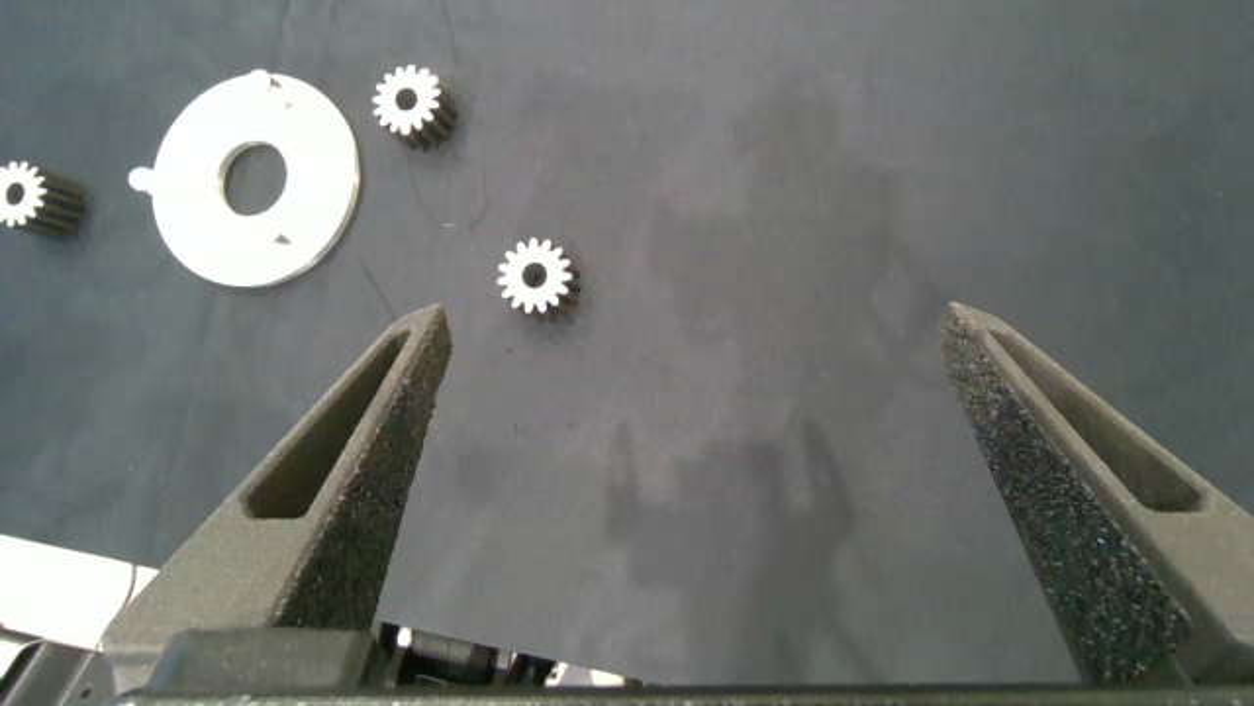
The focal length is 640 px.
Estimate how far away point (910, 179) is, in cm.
35.4
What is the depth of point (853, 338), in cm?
34.9
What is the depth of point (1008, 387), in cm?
10.1
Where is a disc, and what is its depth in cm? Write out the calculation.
Pixel: (314, 197)
Edge pixels: (177, 259), (332, 104)
Apparent span = sqrt((332 - 177)^2 + (259 - 104)^2) = 219 px
Physical span: about 13.9 cm
Distance = focal length * physical span / apparent span = 640 * 13.9 / 219 = 40.6 cm
